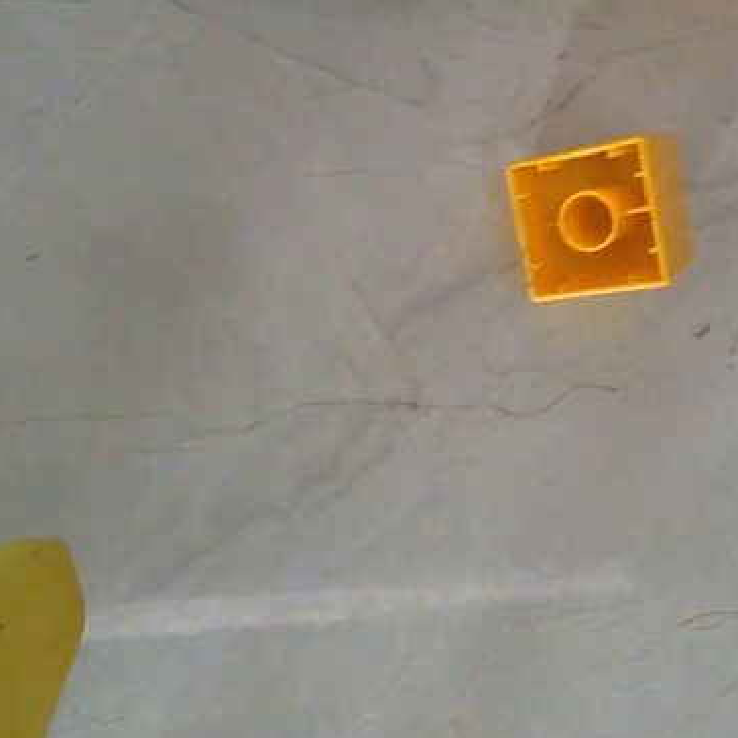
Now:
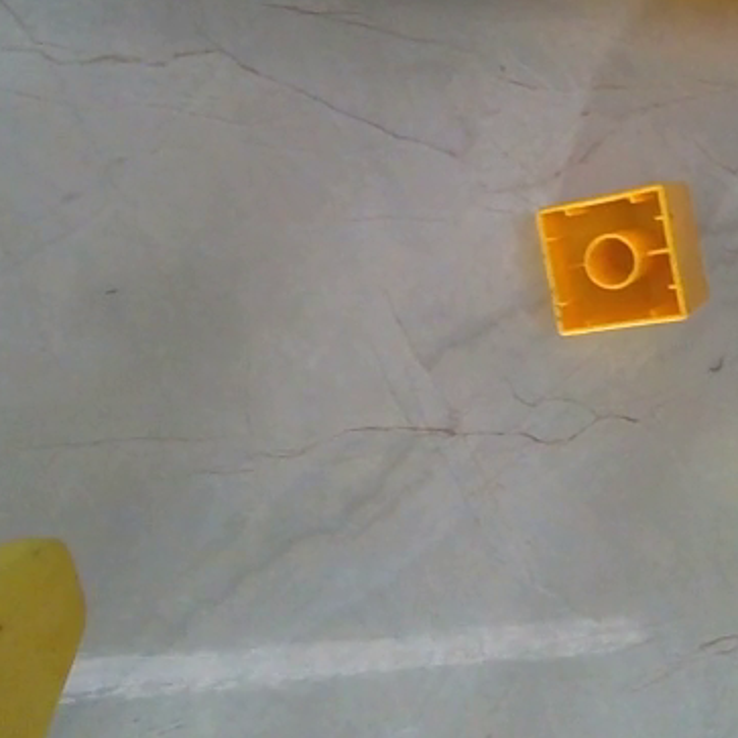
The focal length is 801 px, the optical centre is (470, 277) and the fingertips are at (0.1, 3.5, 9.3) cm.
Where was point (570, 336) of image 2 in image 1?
[543, 302]
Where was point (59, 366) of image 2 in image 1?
out of view
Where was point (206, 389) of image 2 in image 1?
[142, 362]
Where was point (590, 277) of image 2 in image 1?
[564, 238]
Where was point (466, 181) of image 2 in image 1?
[429, 133]
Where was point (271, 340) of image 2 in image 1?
[214, 309]
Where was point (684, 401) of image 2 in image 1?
[666, 370]
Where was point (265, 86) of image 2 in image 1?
[201, 26]
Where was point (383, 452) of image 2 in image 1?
[339, 427]
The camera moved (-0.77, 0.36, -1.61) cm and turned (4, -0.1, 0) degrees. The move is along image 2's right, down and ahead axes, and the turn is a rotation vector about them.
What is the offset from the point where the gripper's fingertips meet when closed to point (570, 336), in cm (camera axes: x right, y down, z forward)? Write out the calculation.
Same point in image 1: (543, 302)
Lens distortion: small
Without the rotation = (543, 302) rotated by (-4, 0.1, 0) degrees = (545, 358)
Shift in x = 545 - 570 = -25 px
Pixels from centre = 545 - 470 = 75 px
Depth = (focal length * move right - pixels from centre * move ahead) / shift = (801 * (-0.77) - 75 * (-1.61)) / (-25) = (-616.77 - (-120.75)) / (-25) = -496.02 / (-25) = 19.8 cm
Right of the camera = (x - centre x) * depth / focal length = (570 - 470) * 19.8 / 801 = 2.5 cm
Down from the camera = (y - centre y) * depth / focal length = (336 - 277) * 19.8 / 801 = 1.5 cm
From the fingertips = (right, down, depth) - fingertips = (2.5, 1.5, 19.8) - (0.1, 3.5, 9.3) = (2.4, -2.0, 10.5) cm
Would the fingertips close on that exact spot? no
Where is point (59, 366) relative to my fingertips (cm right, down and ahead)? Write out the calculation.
Same point in image 1: out of view, so can't triangulate
Depth: about 16.4 cm
Right of the camera = (x - centre x) * depth / focal length = (59 - 470) * 16.4 / 801 = -8.4 cm
Down from the camera = (y - centre y) * depth / focal length = (366 - 277) * 16.4 / 801 = 1.8 cm
From the fingertips = (right, down, depth) - fingertips = (-8.4, 1.8, 16.4) - (0.1, 3.5, 9.3) = (-8.5, -1.7, 7.1) cm
Would the fingertips close on that exact spot? no
